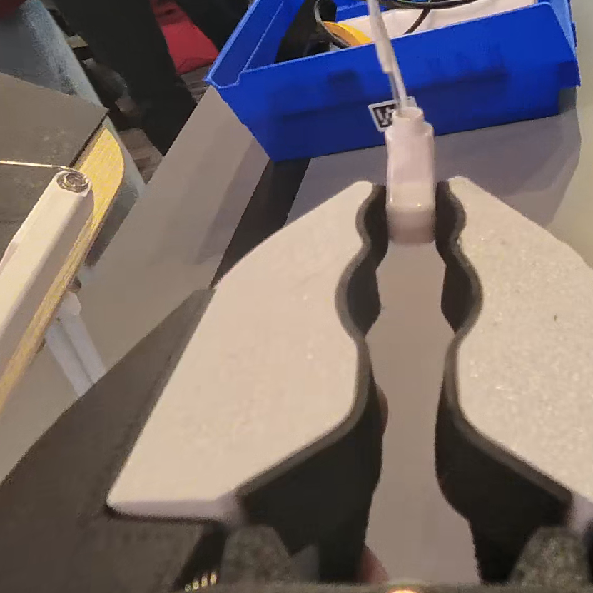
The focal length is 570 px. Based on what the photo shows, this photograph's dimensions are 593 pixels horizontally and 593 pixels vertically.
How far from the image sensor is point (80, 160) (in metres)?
0.301

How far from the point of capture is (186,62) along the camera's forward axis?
8.811 feet

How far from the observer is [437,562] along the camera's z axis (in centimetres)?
27.5

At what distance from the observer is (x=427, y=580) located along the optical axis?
27.3 cm

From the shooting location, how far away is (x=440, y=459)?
81 mm

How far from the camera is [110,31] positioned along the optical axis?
133.1cm

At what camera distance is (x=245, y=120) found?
1.656ft

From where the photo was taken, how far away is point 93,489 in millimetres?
73
